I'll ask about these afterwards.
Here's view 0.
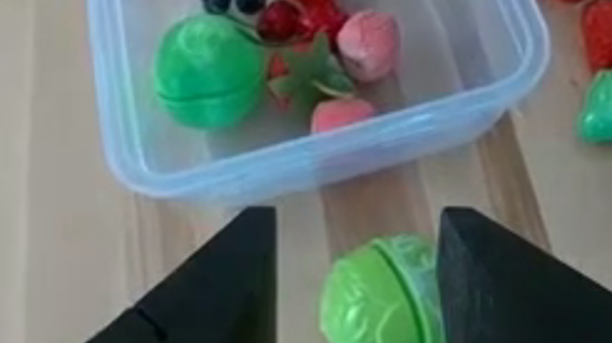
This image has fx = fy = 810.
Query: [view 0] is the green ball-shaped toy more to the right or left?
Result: left
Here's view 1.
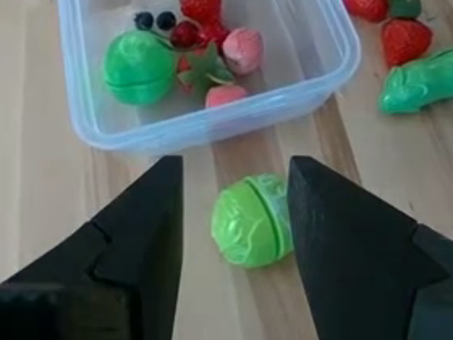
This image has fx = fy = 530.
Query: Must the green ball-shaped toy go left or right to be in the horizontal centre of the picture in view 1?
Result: right
